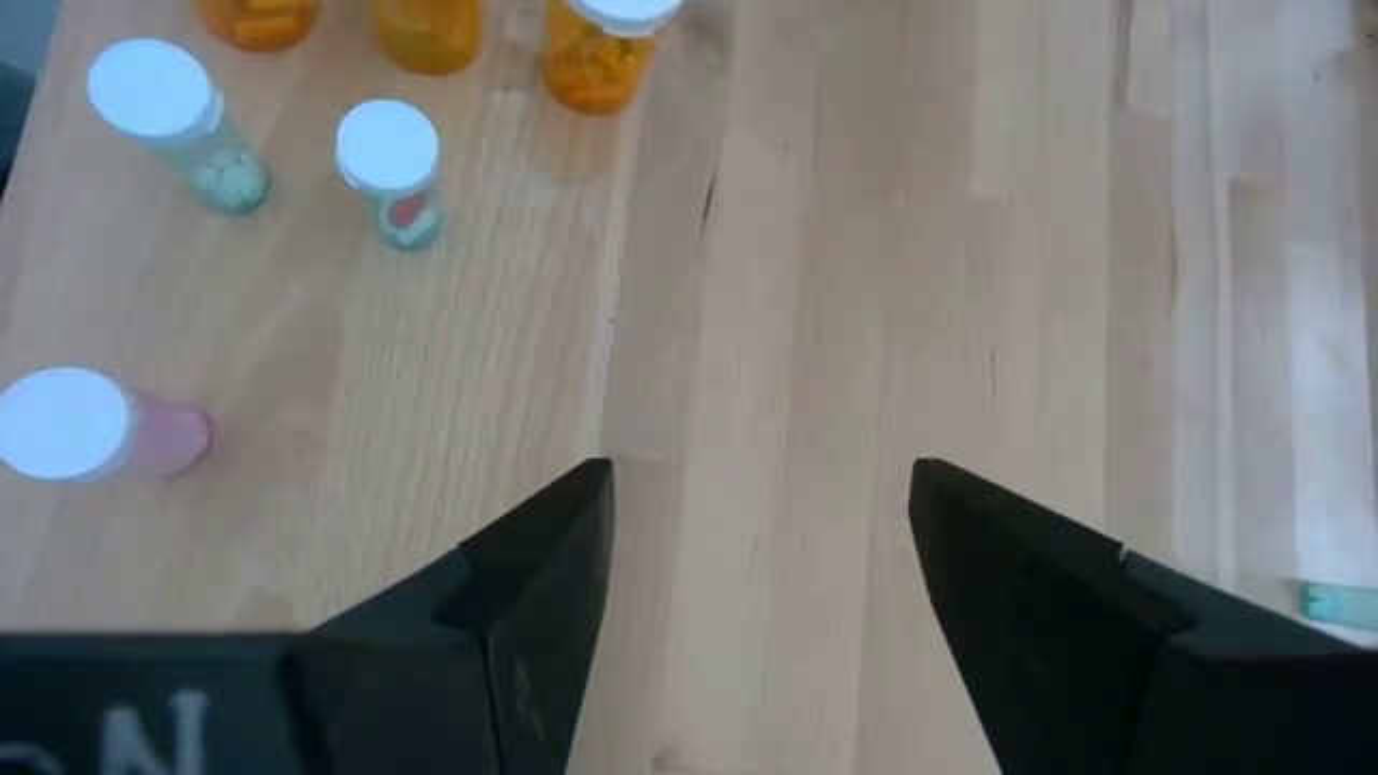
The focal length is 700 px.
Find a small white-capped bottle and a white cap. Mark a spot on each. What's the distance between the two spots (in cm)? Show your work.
Small white-capped bottle: pixel (156, 95), depth ≈ 17.7 cm
White cap: pixel (384, 136), depth ≈ 19.2 cm
Gap across the image ≈ 5.3 cm
Depth gap = 19.2 - 17.7 = 1.5 cm
Distance = sqrt(gap across the image^2 + depth gap^2) = sqrt(5.3^2 + 1.5^2) = 5.5 cm
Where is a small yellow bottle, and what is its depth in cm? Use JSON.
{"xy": [599, 31], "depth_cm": 22.5}
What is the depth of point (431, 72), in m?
0.259
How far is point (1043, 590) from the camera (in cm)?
7.5
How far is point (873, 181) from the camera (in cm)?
36.2
